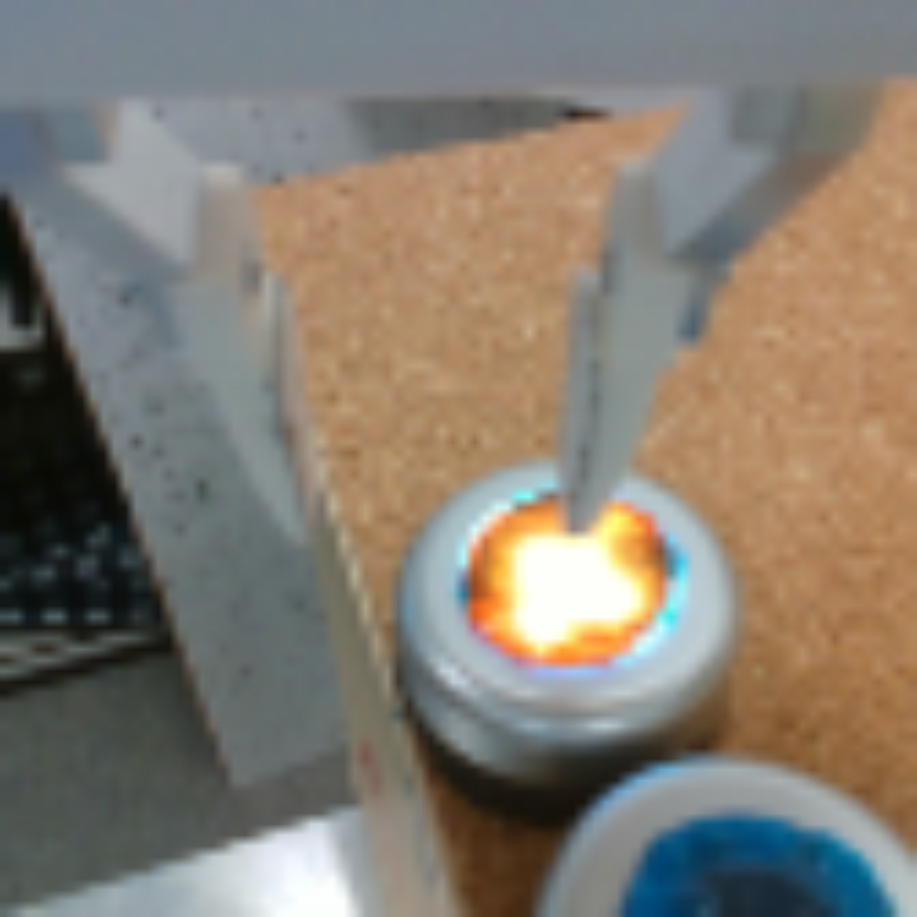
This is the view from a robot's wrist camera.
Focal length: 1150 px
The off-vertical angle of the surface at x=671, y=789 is 81°.
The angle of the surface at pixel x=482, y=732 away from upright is 11°.
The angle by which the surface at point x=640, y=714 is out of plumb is 43°.
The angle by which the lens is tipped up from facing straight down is 42°.
